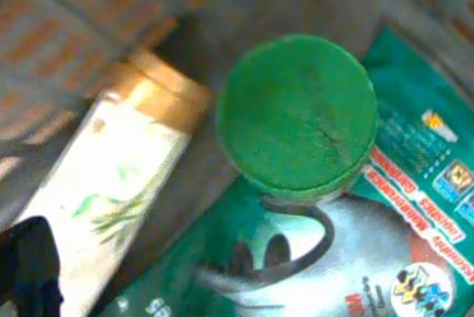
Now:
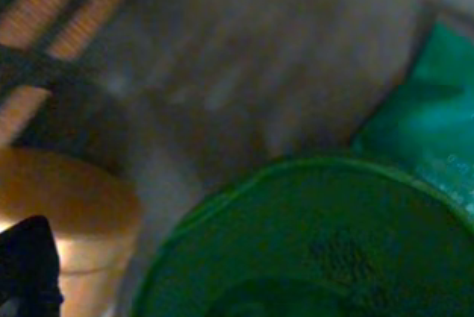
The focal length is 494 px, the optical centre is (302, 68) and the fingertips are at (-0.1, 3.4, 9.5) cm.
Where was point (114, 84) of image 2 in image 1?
[206, 32]
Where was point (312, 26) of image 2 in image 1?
[317, 21]
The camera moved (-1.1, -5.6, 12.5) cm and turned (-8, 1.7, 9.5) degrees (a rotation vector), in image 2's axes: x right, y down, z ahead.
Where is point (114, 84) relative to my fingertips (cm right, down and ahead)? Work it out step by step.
In image 1: (206, 32)
Lens distortion: small
Corrected for the turn = (206, 32) rotated by (8, -1.7, -9.5) degrees = (178, -21)
Shift in y = -21 - 84 = -105 px
Pixels from centre = -21 - 68 = -89 px
Depth = (focal length * move down - pixels from centre * move ahead) / shift = (494 * (-5.6) - (-89) * 12.5) / (-105) = (-2766.4 - (-1112.5)) / (-105) = -1653.9 / (-105) = 15.8 cm
Right of the camera = (x - centre x) * depth / focal length = (114 - 302) * 15.8 / 494 = -6.0 cm
Down from the camera = (y - centre y) * depth / focal length = (84 - 68) * 15.8 / 494 = 0.5 cm
From the fingertips = (right, down, depth) - fingertips = (-6.0, 0.5, 15.8) - (-0.1, 3.4, 9.5) = (-5.9, -2.9, 6.3) cm
Would closing now pinch that exact spot? no
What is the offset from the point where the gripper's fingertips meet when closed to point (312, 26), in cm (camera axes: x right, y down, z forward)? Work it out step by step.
In image 1: (317, 21)
Lens distortion: small
Corrected for the turn = (317, 21) rotated by (8, -1.7, -9.5) degrees = (289, -50)
Shift in y = -50 - 26 = -76 px
Pixels from centre = -50 - 68 = -118 px
Depth = (focal length * move down - pixels from centre * move ahead) / shift = (494 * (-5.6) - (-118) * 12.5) / (-76) = (-2766.4 - (-1475)) / (-76) = -1291.4 / (-76) = 17.0 cm
Right of the camera = (x - centre x) * depth / focal length = (312 - 302) * 17.0 / 494 = 0.3 cm
Down from the camera = (y - centre y) * depth / focal length = (26 - 68) * 17.0 / 494 = -1.4 cm
From the fingertips = (right, down, depth) - fingertips = (0.3, -1.4, 17.0) - (-0.1, 3.4, 9.5) = (0.4, -4.8, 7.5) cm
Would closing now pinch that exact spot? no
